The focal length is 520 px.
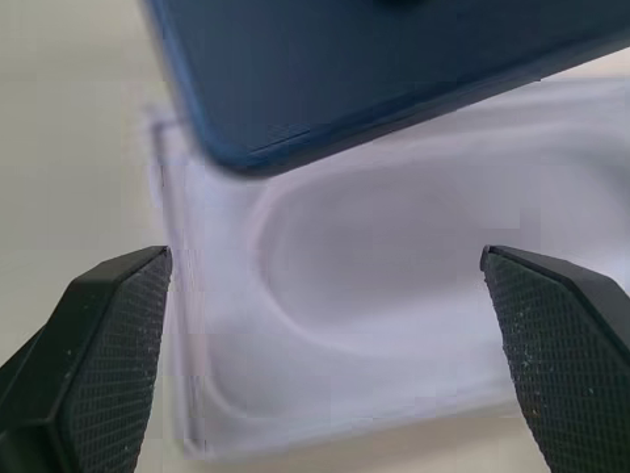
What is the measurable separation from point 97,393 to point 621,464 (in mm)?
65

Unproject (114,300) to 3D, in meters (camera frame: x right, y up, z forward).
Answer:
(-0.028, -0.009, 0.071)

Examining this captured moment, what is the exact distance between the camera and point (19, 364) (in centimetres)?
6.0

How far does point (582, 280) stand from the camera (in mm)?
77

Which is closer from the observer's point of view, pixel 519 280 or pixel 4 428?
pixel 4 428

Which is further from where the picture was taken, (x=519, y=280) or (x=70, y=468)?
(x=519, y=280)

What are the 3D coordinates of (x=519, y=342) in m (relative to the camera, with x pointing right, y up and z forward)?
(0.035, -0.018, 0.092)

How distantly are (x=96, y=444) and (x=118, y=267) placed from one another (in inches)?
1.15

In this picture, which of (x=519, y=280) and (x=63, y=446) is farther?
(x=519, y=280)

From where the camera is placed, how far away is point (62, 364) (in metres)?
0.060

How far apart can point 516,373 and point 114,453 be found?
6.8 centimetres

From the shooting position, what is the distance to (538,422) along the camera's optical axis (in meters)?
0.085

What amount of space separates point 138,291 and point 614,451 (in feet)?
0.227

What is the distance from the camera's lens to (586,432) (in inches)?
2.83

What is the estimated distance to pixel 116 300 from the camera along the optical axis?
7.2cm

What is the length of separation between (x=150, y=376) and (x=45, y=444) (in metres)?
0.032

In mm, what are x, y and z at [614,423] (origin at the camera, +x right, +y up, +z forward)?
(37, -23, 66)

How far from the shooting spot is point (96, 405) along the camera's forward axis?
0.207 ft

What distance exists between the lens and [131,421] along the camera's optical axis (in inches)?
2.96

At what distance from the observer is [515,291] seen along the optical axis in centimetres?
9.4
